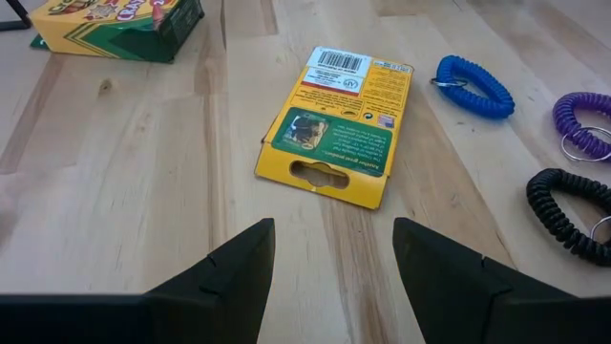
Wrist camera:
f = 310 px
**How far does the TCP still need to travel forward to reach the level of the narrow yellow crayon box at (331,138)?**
0.073 m

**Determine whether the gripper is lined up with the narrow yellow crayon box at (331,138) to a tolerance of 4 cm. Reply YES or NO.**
YES

